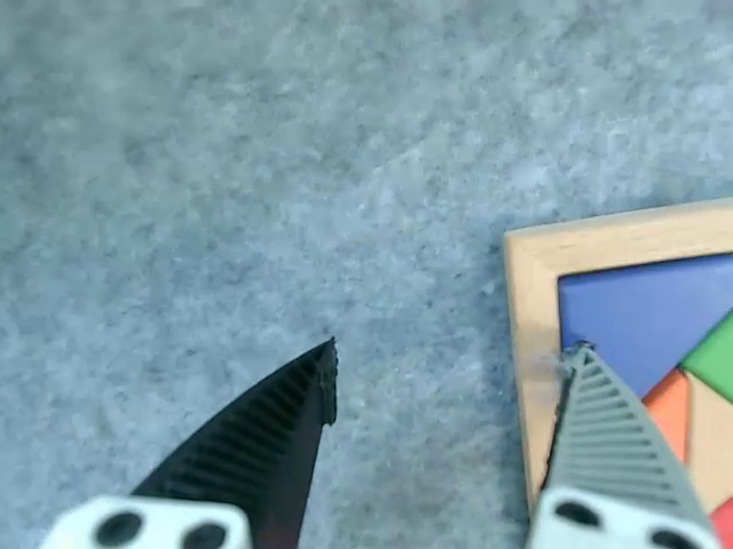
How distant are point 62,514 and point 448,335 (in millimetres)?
130

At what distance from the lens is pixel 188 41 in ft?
0.370

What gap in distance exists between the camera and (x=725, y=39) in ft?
0.351

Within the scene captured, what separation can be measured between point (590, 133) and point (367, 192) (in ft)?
0.168

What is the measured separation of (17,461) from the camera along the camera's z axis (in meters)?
0.152

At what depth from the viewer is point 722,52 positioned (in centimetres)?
10.8

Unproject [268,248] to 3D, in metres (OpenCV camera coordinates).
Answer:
(-0.024, -0.006, 0.127)

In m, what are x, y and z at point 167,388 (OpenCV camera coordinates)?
(-0.054, 0.031, 0.141)

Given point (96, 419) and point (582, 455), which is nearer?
point (582, 455)

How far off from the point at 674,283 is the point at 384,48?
3.23 inches

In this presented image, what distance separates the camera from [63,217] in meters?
0.127

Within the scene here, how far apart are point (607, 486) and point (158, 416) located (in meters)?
0.115

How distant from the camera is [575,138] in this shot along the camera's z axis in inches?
4.53

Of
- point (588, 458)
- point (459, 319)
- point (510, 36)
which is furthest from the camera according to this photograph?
point (459, 319)

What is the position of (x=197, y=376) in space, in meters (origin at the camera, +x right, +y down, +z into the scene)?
(-0.046, 0.028, 0.139)

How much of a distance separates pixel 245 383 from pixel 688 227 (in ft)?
0.369

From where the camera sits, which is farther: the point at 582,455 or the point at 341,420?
the point at 341,420

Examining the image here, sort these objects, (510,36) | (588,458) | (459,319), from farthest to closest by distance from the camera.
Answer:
(459,319) → (510,36) → (588,458)

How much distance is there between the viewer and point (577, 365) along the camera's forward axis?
114 mm

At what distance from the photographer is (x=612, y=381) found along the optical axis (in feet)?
0.347

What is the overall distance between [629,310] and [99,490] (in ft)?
0.505

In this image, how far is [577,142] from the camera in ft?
0.378

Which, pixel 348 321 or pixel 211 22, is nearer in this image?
pixel 211 22
